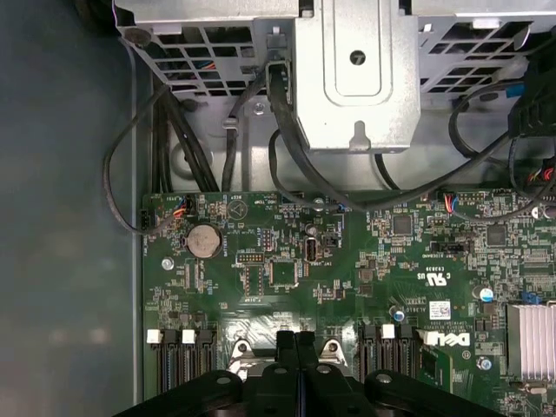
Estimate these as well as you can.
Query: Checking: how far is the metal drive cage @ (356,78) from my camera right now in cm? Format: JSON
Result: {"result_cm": 13.3}
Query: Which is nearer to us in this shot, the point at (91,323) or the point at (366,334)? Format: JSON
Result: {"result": "point at (91,323)"}
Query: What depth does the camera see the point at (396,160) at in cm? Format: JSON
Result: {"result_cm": 22.7}
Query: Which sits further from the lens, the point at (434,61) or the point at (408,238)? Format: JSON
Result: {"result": "point at (408,238)"}
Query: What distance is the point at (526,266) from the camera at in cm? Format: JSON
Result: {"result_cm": 21.1}
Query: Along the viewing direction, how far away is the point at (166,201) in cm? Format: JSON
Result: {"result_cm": 21.6}
